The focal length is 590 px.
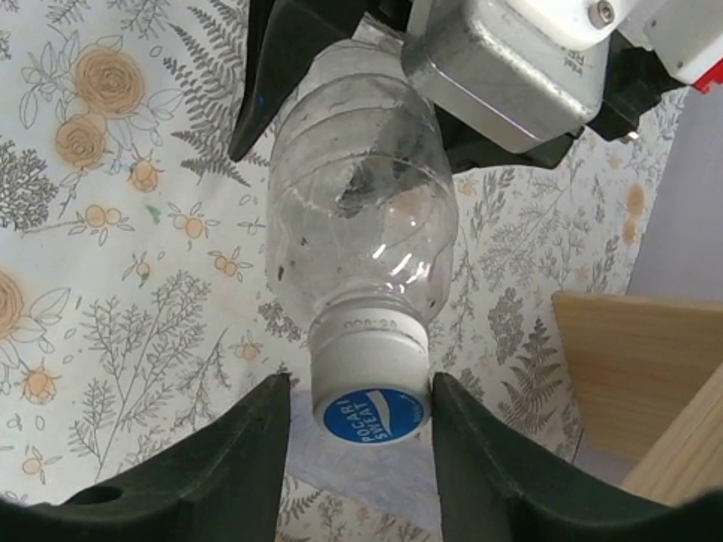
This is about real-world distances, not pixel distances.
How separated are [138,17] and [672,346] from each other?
1.621 ft

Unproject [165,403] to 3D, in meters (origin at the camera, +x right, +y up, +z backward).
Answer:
(-0.128, -0.087, -0.379)

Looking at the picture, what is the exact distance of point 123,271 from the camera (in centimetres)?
36.2

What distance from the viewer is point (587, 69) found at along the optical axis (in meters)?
0.132

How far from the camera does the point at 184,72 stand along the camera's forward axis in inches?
15.01

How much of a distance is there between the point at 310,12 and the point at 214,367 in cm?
28.0

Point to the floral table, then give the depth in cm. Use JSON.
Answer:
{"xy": [33, 169], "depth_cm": 33.2}

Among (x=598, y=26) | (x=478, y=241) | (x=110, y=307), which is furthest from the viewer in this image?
(x=478, y=241)

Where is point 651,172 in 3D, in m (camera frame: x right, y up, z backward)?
(0.356, 0.120, -0.725)

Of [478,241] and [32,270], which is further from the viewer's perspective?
[478,241]

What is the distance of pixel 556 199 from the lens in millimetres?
613

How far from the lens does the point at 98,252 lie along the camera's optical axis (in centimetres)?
35.3

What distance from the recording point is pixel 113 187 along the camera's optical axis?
0.358 m

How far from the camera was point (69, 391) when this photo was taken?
13.58 inches

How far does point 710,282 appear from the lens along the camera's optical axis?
2.171 feet

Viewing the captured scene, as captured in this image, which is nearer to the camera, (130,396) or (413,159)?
(413,159)

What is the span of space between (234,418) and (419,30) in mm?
90

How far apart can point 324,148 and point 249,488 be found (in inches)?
4.31
